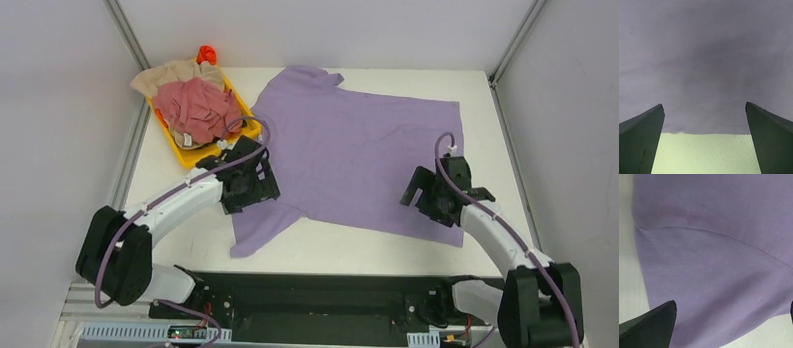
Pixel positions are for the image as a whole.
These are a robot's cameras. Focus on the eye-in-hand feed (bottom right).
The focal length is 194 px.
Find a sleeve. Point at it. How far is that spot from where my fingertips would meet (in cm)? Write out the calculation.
Where the fingertips would meet: pixel (732, 305), depth ~ 14.9 cm
Sleeve: pixel (724, 294), depth ~ 21.4 cm
Forward = object depth - fingertip depth = 21.4 - 14.9 = 6.5 cm
Right of the fingertips ~ -1.0 cm
Down from the fingertips ~ -0.4 cm
Total distance = sqrt(forward**2 + right**2 + down**2) = sqrt(6.5**2 + (-1.0)**2 + (-0.4)**2) = 6.6 cm
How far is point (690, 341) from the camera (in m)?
0.24
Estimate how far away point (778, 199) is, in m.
0.17
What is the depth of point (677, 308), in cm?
21.2
